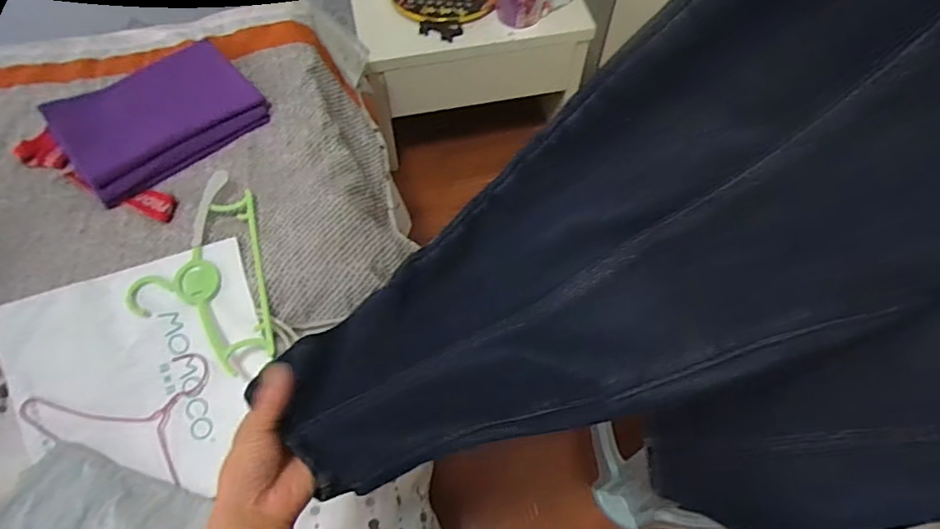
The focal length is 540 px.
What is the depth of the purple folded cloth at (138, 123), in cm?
87.7
